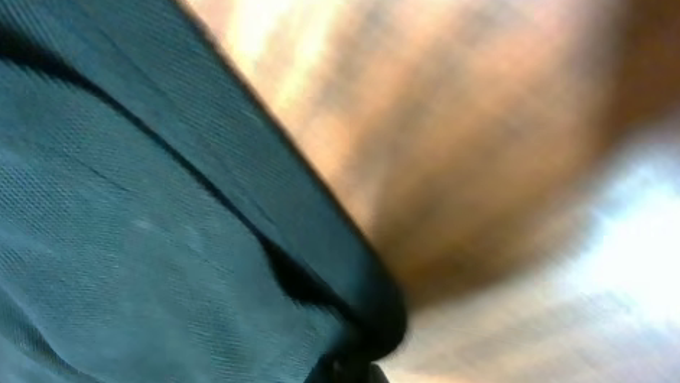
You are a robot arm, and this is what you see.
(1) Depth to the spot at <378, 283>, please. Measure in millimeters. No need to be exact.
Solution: 85
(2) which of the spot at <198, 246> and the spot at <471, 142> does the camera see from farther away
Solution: spot at <198, 246>
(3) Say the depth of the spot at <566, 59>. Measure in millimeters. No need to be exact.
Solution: 50
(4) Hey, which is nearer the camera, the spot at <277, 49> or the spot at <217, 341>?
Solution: spot at <277, 49>
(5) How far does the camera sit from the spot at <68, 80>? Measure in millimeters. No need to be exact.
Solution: 83
